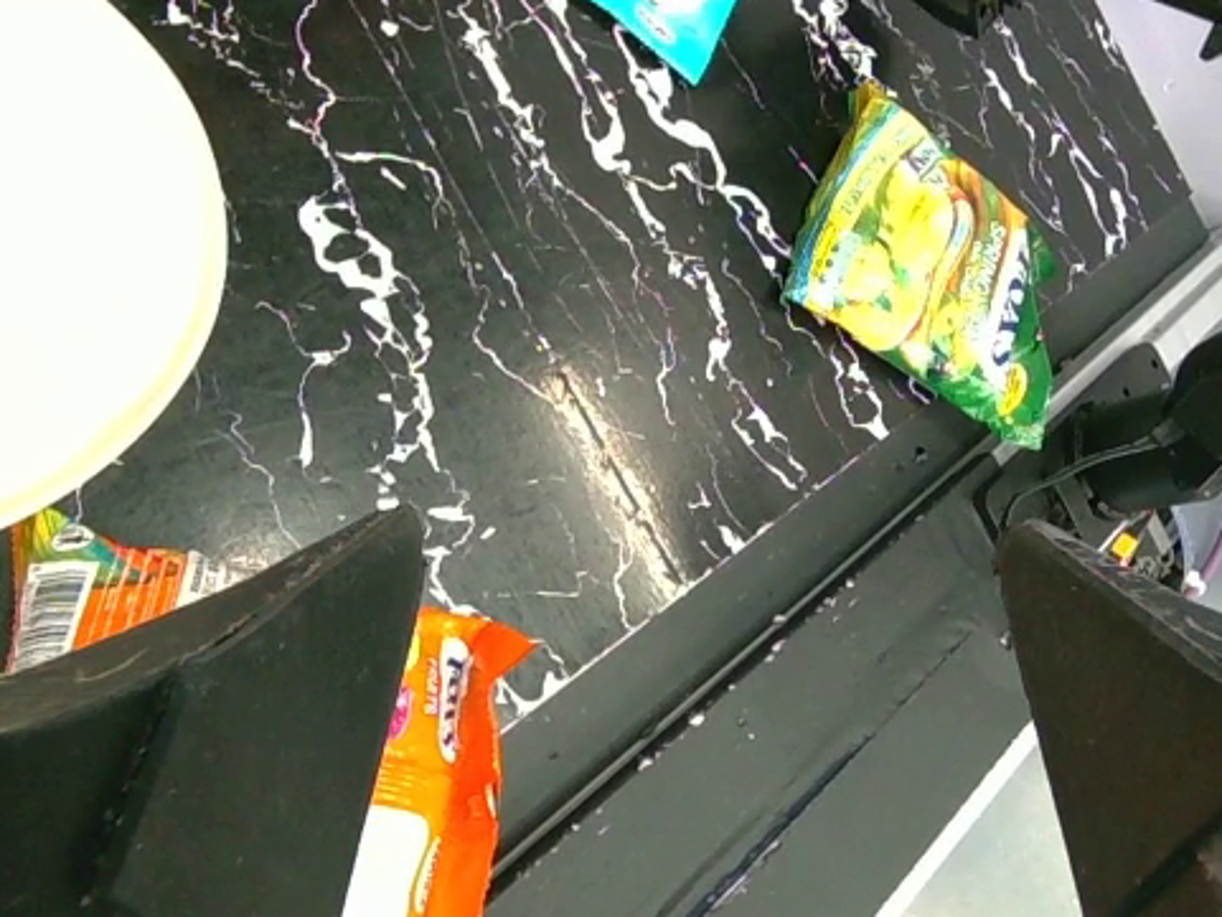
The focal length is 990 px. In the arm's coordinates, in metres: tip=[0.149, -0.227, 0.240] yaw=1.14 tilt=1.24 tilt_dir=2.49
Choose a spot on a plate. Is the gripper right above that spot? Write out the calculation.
Plate: pixel (69, 201)
Where the gripper would land: (349, 626)
Offset right in the picture ≈ -0.105 m
Offset up in the picture ≈ 0.125 m
Picture right, in the arm's axes = (cos(yaw), sin(yaw)) = (cos(1.14), sin(1.14)) = (0.418, 0.909)
Picture up, in the arm's axes = (-sin(yaw), cos(yaw)) = (-0.909, 0.418)
Move = offset right * picture right + offset up * picture up = -0.105 * (0.418, 0.909) + 0.125 * (-0.909, 0.418) = (-0.158, -0.043) m
Target = tip + move = (0.149, -0.227) + (-0.158, -0.043) = (-0.009, -0.270) m
Distance to move = sqrt((-0.158)^2 + (-0.043)^2) = 0.164 m
Lined up (within 0.02 m)? 0.164 >= 0.02, so no
